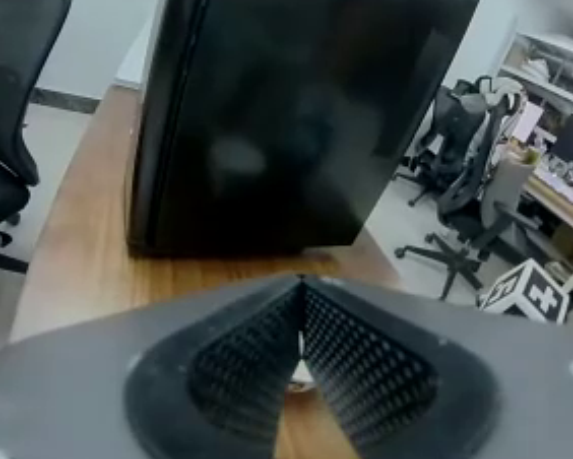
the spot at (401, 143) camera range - 428 millimetres
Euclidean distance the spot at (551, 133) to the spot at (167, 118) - 2972 millimetres
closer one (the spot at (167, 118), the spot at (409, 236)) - the spot at (167, 118)
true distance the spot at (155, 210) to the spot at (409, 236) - 2020 millimetres
